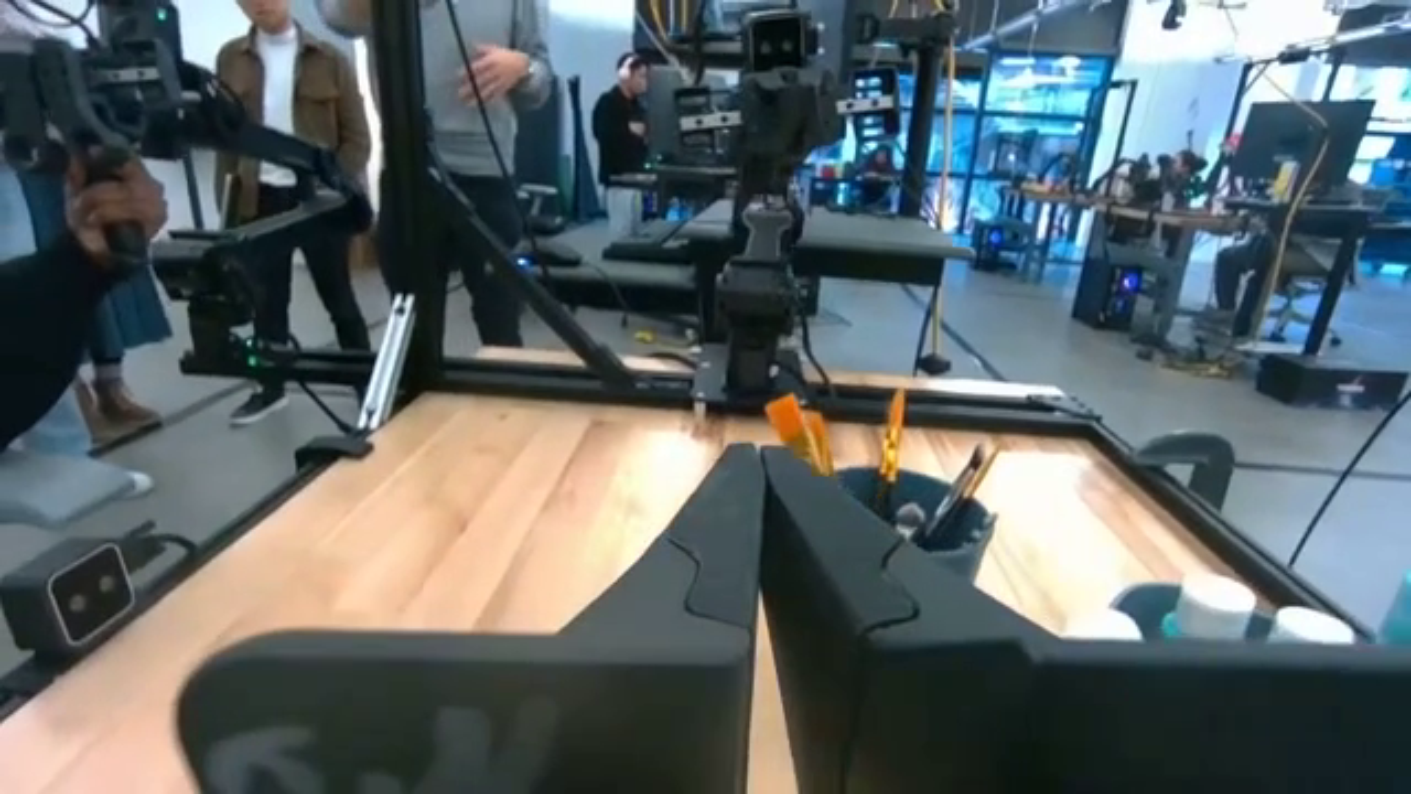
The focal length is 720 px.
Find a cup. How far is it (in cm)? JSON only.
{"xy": [1306, 625], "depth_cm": 29.4}
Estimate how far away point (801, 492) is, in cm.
8.7
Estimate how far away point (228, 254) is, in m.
0.736
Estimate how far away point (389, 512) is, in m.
0.536
